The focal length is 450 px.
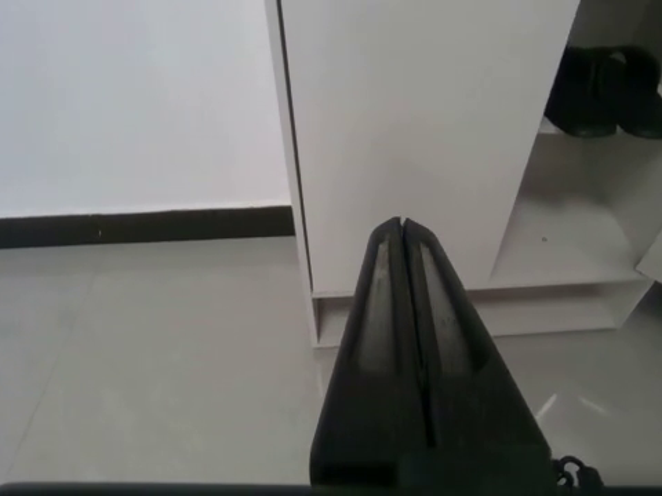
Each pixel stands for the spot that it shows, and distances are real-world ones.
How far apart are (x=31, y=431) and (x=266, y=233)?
0.502 meters

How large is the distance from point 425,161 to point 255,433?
47.9cm

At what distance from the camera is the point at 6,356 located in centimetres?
78.9

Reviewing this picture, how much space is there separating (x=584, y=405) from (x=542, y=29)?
1.953 feet

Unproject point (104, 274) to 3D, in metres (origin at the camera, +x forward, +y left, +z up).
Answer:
(0.888, 0.435, -0.052)

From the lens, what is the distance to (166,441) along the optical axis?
686 millimetres

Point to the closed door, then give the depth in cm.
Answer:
[407,124], 47.0 cm

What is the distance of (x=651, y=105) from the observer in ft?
1.827

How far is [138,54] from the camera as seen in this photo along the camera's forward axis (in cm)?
69.7

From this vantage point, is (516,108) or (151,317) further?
(151,317)

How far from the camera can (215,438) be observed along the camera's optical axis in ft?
2.251

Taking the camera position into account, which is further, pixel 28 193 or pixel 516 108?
pixel 28 193

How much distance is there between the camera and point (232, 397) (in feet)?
2.384

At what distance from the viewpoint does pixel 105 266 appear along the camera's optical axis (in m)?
0.900

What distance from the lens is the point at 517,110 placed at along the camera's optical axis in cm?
46.2

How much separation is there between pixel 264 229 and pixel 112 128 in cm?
31.6

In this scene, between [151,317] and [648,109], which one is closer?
[648,109]

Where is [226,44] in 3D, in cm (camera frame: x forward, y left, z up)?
(68.7, 15.6, 30.6)
